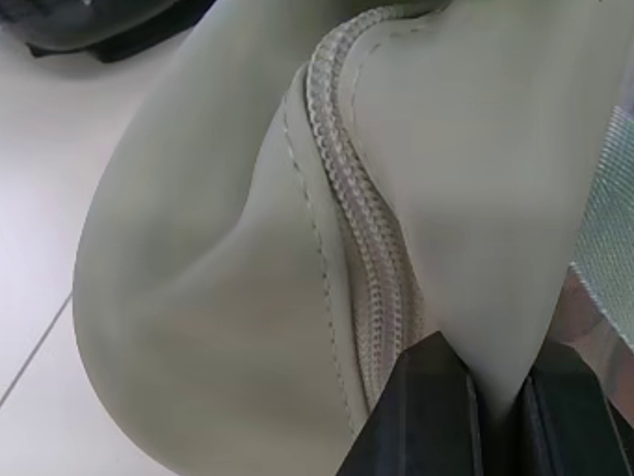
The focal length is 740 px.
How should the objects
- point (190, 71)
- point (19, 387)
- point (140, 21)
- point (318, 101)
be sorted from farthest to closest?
1. point (140, 21)
2. point (19, 387)
3. point (190, 71)
4. point (318, 101)

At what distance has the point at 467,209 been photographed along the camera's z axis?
0.080m

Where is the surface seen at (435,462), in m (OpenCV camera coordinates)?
(0.011, 0.020, 0.065)

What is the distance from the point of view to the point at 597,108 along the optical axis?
84 mm

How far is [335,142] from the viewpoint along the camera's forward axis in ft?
0.314

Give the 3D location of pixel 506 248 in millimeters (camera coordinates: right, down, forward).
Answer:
(21, 1, 78)

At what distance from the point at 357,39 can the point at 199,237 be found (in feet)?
0.117

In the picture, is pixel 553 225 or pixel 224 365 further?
pixel 224 365

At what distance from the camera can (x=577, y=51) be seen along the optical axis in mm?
83

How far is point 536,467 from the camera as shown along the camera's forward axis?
66mm

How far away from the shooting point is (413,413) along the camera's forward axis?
7.2 cm

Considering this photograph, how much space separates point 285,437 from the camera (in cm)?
12.5

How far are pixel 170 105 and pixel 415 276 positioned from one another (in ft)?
0.166

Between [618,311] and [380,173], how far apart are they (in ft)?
0.156

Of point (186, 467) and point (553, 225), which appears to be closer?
point (553, 225)

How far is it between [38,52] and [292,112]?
34.3 cm

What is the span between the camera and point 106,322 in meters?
0.115

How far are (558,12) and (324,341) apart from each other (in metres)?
0.054

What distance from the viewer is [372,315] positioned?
102mm

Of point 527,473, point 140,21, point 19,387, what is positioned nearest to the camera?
point 527,473

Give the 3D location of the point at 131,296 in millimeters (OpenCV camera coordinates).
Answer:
(-27, 9, 113)

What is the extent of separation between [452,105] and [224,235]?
0.039m
